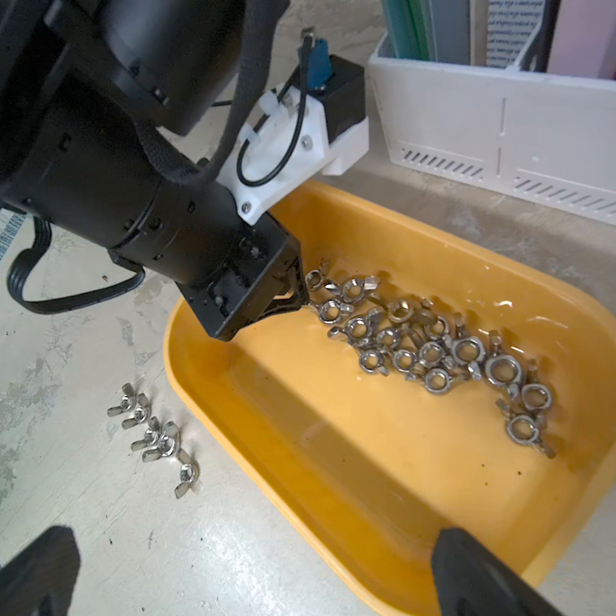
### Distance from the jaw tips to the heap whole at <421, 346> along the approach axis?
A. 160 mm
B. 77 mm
A.

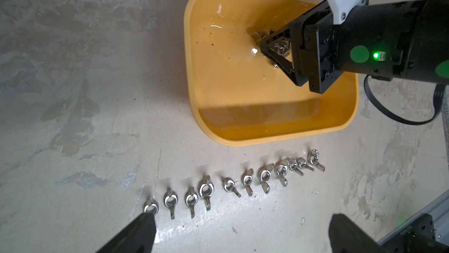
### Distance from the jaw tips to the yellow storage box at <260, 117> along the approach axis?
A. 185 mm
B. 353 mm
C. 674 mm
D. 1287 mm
A.

